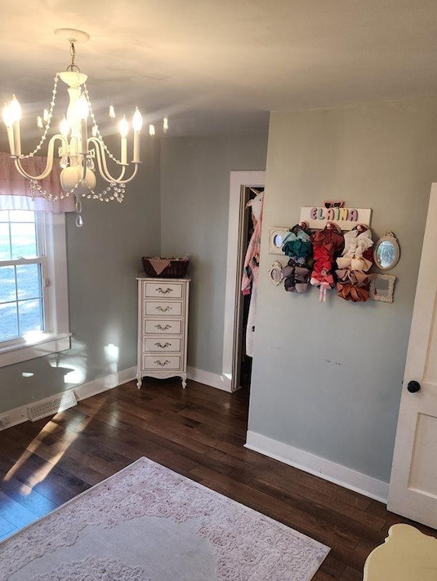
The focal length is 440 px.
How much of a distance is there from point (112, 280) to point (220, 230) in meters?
1.15

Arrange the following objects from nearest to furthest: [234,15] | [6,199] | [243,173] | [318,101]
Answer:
1. [234,15]
2. [318,101]
3. [6,199]
4. [243,173]

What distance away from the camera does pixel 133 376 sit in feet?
15.1

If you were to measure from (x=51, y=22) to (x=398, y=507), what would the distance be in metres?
3.03

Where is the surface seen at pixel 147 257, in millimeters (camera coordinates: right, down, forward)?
(-712, -328, 4423)

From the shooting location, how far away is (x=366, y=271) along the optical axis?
2666 mm

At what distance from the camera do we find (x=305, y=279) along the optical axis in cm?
291

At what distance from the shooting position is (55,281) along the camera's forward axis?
3714 mm

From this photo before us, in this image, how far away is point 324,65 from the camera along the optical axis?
78.6 inches

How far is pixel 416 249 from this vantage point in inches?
101

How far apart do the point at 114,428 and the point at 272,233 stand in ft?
6.61

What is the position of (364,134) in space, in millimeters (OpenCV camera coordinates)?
(867, -926, 2687)

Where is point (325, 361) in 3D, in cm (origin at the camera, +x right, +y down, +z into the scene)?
(72, 48, 297)

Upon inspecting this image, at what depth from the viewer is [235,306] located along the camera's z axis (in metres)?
4.32

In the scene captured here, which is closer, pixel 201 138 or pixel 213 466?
pixel 213 466

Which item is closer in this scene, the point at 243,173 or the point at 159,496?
the point at 159,496

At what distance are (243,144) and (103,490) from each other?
3.03 m

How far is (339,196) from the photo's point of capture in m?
2.81

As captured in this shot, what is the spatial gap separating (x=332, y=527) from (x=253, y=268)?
7.19ft

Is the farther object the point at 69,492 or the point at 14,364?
the point at 14,364

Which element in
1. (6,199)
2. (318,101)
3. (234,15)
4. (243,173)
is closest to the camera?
(234,15)

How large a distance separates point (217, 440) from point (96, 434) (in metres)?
0.97

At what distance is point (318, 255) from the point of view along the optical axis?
2802mm
